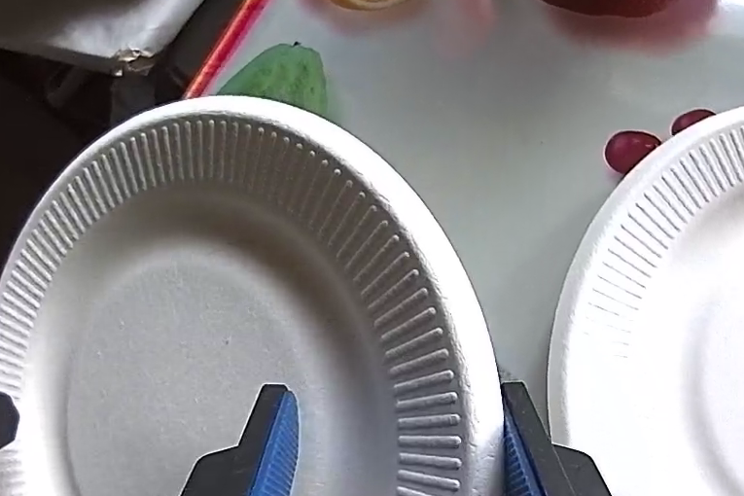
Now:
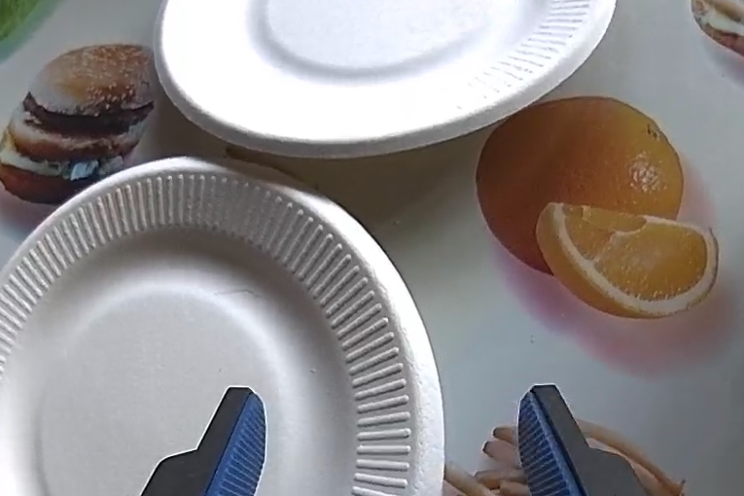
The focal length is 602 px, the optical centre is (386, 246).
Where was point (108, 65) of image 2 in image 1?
hidden
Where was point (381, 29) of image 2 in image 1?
out of view
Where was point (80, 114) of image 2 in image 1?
hidden
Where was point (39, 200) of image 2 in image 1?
out of view
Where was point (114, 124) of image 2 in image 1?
hidden
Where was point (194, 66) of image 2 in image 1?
out of view
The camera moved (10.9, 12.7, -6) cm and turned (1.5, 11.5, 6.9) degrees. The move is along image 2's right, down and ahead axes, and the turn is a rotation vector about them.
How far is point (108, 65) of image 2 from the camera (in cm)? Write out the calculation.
Match in image 1: hidden, so can't triangulate
Depth by eye ≈ 24.6 cm
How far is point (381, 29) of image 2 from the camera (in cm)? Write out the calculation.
Match in image 1: out of view, so can't triangulate
Depth by eye ≈ 20.7 cm
